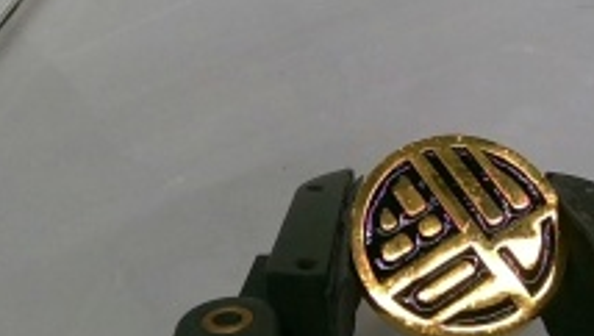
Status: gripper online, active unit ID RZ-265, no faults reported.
1. Between point column 539, row 73 and the round gold knob located at column 456, row 237, what's the distance in millimetres? A rough figure will do.
approx. 85 millimeters
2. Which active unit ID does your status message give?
The active unit ID is RZ-265.
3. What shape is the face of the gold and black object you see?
Round, like a disc.
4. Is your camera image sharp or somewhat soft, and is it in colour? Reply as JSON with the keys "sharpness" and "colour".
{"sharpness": "somewhat soft", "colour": true}
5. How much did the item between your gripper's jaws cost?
Can't tell from the photo.
6. Camera distance of the round gold knob located at column 456, row 237 in millimetres? A rough figure will do.
approx. 83 millimeters
